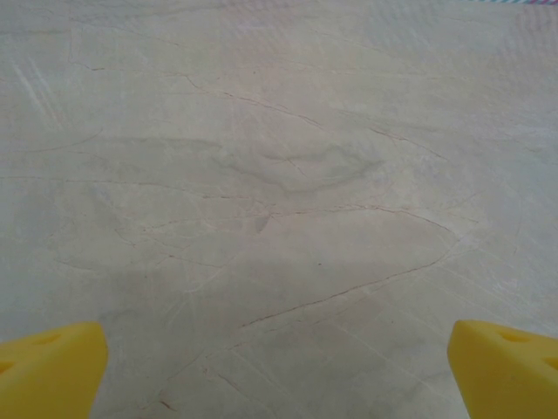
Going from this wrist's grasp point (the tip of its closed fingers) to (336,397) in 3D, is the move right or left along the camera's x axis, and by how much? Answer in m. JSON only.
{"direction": "right", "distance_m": 0.023}

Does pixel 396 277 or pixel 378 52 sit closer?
pixel 396 277

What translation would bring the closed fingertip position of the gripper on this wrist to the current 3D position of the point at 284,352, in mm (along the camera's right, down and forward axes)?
(4, 23, 47)

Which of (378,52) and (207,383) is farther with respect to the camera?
(378,52)

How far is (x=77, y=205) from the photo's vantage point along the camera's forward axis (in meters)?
0.176

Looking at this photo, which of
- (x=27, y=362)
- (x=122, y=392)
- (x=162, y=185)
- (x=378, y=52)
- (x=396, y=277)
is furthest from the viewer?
(x=378, y=52)

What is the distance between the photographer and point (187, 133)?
0.212 m

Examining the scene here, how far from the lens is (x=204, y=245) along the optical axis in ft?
0.546

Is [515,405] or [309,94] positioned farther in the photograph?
[309,94]

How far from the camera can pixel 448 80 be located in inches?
10.30

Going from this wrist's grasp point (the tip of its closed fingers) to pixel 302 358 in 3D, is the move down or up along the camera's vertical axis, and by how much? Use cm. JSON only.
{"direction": "down", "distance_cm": 2.5}

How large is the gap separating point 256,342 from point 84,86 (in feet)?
0.682

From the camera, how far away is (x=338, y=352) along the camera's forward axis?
0.141 metres

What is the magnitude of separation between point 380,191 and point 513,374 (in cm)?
13.1

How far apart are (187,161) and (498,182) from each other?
0.184 metres

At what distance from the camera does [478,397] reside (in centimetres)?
8.2

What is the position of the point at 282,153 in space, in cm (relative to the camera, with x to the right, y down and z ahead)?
(0.5, -3.4, 20.6)

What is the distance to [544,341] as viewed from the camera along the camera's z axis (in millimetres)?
75

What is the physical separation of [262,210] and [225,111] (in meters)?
0.084

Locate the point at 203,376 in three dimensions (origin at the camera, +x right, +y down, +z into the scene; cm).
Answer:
(-2.7, 6.5, 13.3)

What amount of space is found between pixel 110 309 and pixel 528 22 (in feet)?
1.405

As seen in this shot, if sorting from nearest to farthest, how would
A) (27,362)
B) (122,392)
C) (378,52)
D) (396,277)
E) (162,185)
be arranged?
(27,362) < (122,392) < (396,277) < (162,185) < (378,52)

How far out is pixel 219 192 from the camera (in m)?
0.186

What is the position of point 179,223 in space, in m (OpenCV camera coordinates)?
(-0.048, 0.007, 0.173)

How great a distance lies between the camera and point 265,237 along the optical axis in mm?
171

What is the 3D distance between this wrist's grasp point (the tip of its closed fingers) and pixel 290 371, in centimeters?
5.2

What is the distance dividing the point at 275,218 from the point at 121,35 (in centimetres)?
21.5
